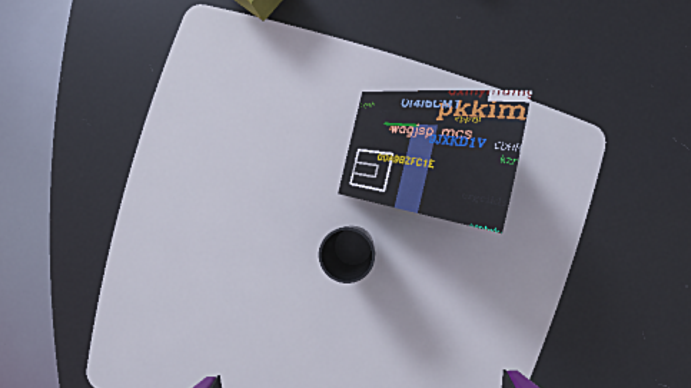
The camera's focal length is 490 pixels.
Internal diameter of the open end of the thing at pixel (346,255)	0.03 m
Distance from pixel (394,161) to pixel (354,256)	0.07 m
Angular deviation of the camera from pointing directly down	5 degrees
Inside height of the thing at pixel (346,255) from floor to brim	0.05 m
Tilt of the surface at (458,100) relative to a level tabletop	47 degrees
